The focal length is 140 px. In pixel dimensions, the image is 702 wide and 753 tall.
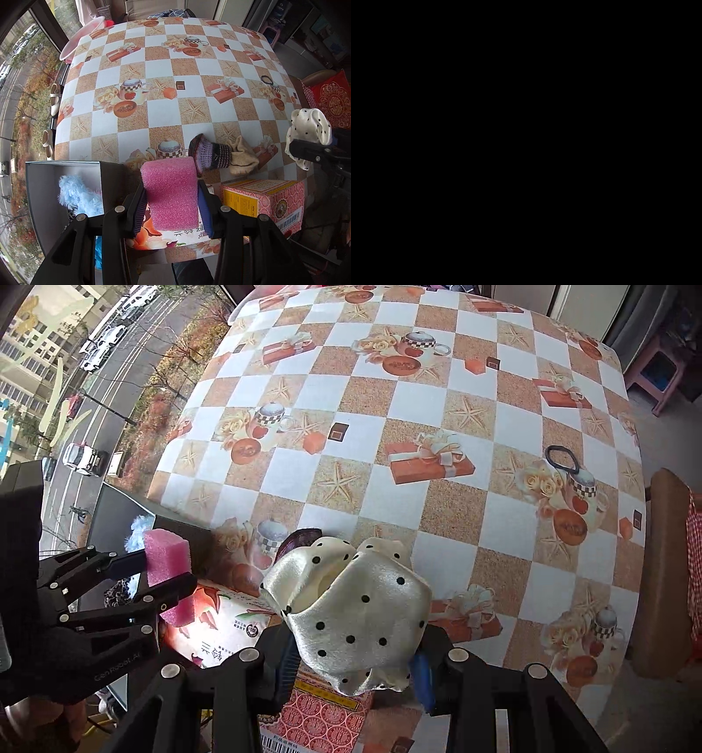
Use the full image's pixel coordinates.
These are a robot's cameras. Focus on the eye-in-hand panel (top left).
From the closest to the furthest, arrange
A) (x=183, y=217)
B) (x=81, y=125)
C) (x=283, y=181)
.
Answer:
(x=183, y=217) < (x=283, y=181) < (x=81, y=125)

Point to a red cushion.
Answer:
[331,100]

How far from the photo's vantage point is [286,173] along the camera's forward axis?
0.860ft

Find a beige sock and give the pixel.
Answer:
(241, 158)

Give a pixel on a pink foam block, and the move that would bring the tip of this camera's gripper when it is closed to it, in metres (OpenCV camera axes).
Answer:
[170,193], offset (-0.001, 0.000, -0.028)

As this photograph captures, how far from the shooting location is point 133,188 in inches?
9.69

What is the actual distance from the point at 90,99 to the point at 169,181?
295mm

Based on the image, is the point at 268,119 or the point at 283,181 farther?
the point at 268,119

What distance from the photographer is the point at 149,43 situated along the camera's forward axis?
0.980 feet

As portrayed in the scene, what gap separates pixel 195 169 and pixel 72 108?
337 mm

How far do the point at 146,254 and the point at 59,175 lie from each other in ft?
0.892

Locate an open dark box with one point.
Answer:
[64,175]

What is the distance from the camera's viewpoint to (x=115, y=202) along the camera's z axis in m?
0.181

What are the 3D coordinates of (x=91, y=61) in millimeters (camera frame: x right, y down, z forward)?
(-238, -261, 283)

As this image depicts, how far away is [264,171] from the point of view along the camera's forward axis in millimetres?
261

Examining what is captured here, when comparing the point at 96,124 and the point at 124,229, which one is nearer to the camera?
the point at 124,229

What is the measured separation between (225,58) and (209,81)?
11.9cm

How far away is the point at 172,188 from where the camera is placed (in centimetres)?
10.2

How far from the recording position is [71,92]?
0.268 metres

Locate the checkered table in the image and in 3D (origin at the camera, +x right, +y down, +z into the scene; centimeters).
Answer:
(176, 66), at (0.9, -20.8, 28.9)

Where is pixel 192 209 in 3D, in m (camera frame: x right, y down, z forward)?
(0.018, 0.052, 0.108)

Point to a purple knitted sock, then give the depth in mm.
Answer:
[208, 153], 217 mm

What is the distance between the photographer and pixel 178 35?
1.013ft
